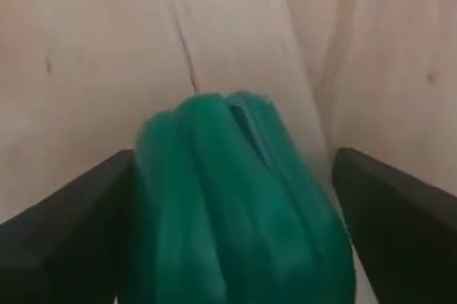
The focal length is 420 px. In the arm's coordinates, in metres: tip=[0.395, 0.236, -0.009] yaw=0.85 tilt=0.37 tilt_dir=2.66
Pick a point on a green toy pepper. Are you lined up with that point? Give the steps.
Green toy pepper: pixel (234, 211)
Going straight down, the gripper lands at: (243, 162)
Error right in the picture ≈ -0.002 m
Error up in the picture ≈ -0.004 m
Picture right, in the arm's axes = (cos(yaw), sin(yaw)) = (cos(0.85), sin(0.85)) = (0.660, 0.751)
Picture up, in the arm's axes = (-sin(yaw), cos(yaw)) = (-0.751, 0.660)
Move = error right × picture right + error up × picture up = -0.002 × (0.660, 0.751) + (-0.004) × (-0.751, 0.660) = (0.002, -0.004) m
Target = tip + move = (0.395, 0.236) + (0.002, -0.004) = (0.397, 0.232) m
Length of the move = √(0.002² + (-0.004)²) = 0.004 m
Lined up (within 0.02 m)? 0.004 < 0.02, so yes
